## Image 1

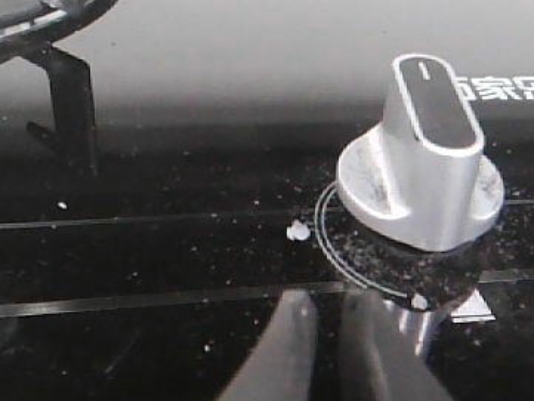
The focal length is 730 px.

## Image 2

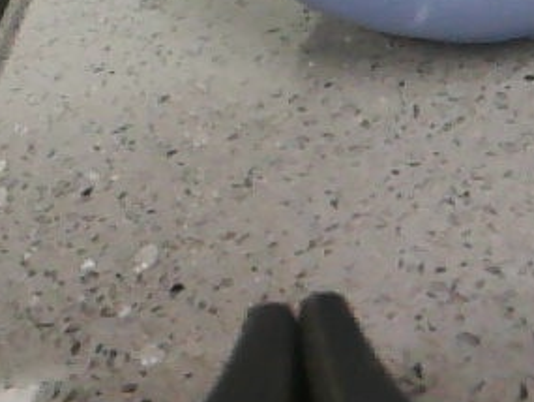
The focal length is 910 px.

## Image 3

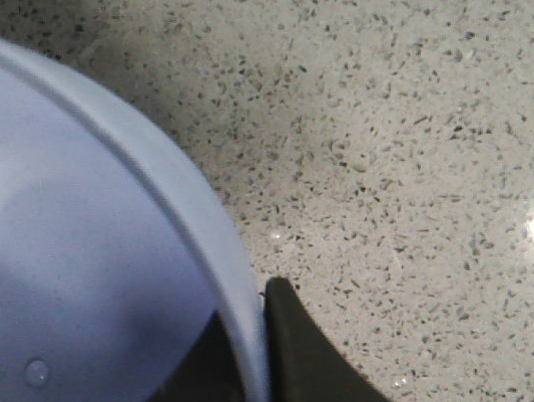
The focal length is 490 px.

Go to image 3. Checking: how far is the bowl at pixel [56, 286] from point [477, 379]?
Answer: It's about 5.8 in.
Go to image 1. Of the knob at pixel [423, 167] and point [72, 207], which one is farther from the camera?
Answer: My answer is point [72, 207].
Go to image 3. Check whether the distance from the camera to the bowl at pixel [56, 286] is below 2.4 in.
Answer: No
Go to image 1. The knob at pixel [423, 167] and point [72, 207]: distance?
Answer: About 3.8 in apart.
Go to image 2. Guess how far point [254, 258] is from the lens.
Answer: Somewhere near 7.1 in.
